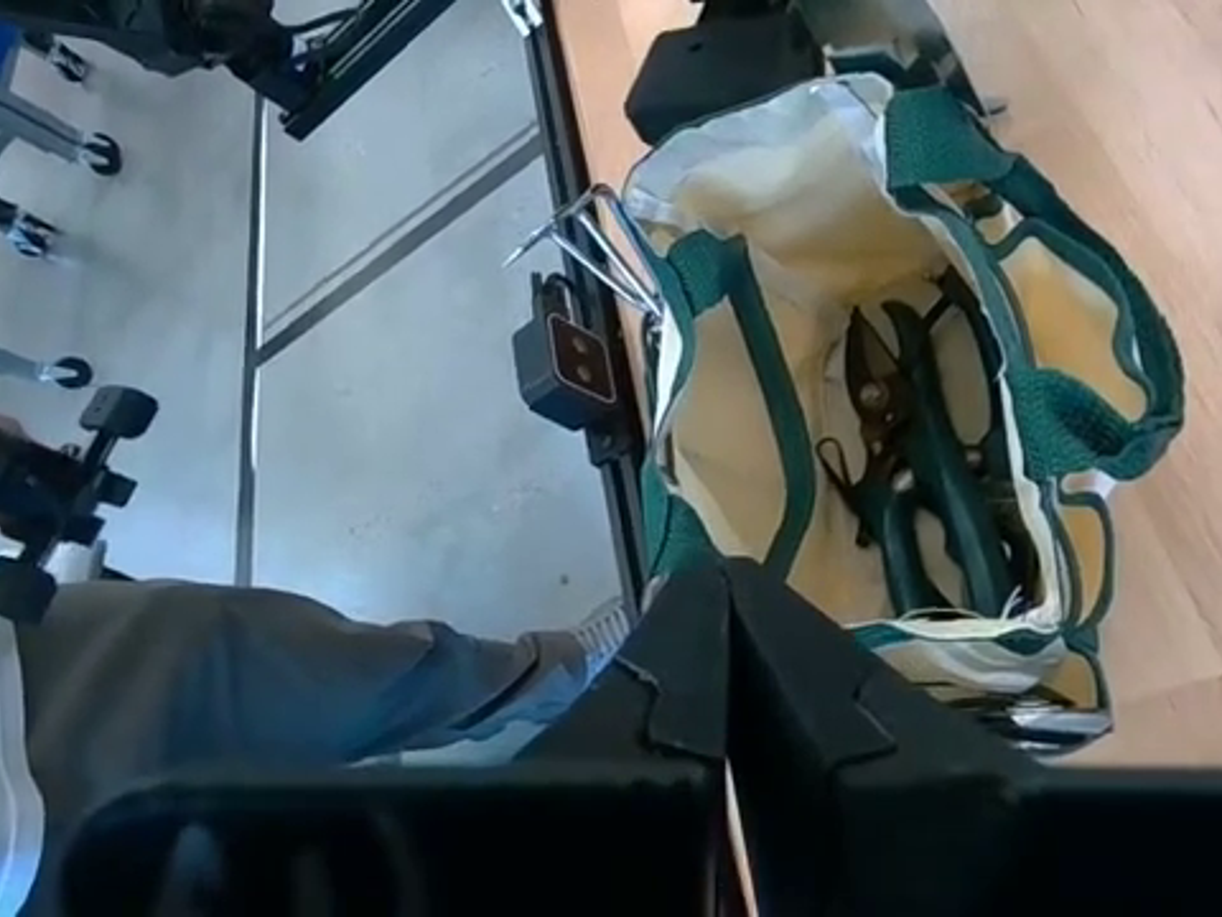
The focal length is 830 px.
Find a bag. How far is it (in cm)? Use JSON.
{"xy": [836, 202], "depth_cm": 29.0}
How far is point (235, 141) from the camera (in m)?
2.995
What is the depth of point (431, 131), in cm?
223.0
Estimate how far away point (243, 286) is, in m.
2.613
